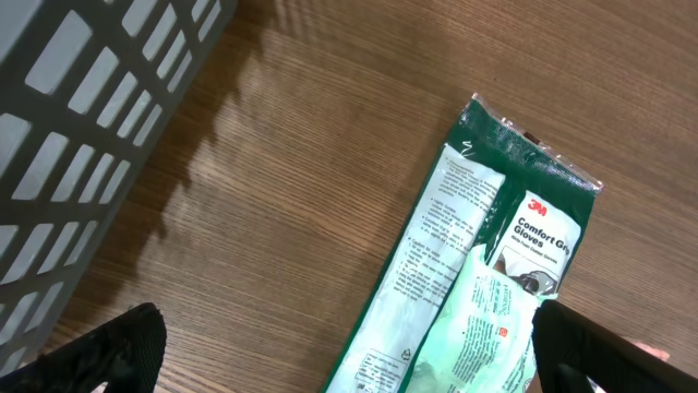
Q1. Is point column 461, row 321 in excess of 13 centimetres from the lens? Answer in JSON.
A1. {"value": true}

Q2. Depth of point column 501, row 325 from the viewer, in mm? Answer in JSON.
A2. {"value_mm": 255}

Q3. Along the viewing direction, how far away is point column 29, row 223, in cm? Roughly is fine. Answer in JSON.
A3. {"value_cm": 14}

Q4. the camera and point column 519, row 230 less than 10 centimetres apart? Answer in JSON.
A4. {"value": false}

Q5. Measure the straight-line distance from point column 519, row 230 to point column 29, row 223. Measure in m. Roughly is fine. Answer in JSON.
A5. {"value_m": 0.29}

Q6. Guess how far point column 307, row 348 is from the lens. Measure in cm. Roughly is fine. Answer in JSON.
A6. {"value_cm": 25}

